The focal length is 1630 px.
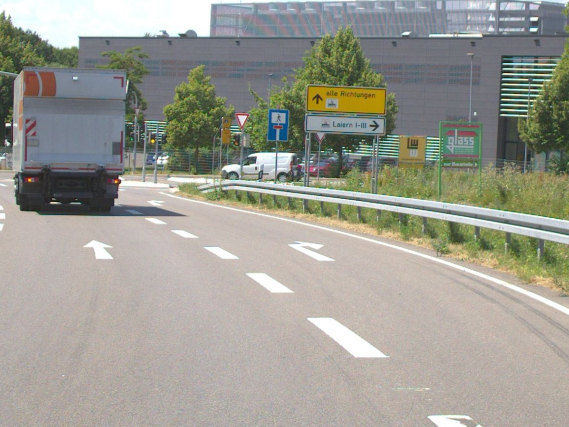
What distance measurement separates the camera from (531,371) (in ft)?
39.4

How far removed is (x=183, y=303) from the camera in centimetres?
1695

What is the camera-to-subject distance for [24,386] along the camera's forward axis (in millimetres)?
10658

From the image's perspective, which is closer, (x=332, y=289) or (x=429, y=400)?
(x=429, y=400)

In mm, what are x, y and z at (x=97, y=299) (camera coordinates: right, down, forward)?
(-1984, 903, 17319)

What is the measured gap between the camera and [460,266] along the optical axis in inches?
929

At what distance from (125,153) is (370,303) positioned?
76.3ft

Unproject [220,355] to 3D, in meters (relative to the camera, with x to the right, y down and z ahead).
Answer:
(-0.50, 1.09, 12.66)

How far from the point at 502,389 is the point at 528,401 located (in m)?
0.55

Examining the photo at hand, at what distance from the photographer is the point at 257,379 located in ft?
37.2

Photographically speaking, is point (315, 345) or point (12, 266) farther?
point (12, 266)

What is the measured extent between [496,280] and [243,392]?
34.1 ft

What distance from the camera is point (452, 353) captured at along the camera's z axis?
43.0ft

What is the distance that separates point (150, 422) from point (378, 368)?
9.52 feet

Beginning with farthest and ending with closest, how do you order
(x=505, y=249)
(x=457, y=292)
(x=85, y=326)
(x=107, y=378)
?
1. (x=505, y=249)
2. (x=457, y=292)
3. (x=85, y=326)
4. (x=107, y=378)

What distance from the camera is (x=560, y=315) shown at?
16415mm

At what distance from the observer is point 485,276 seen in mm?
21598

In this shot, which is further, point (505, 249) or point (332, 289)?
point (505, 249)

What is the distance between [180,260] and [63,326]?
9.12 m

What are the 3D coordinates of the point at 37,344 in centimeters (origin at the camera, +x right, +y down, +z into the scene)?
(-196, 104, 1302)

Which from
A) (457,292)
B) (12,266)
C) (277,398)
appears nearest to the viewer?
(277,398)

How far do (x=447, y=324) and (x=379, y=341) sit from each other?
5.41ft

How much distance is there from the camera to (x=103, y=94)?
3988 centimetres
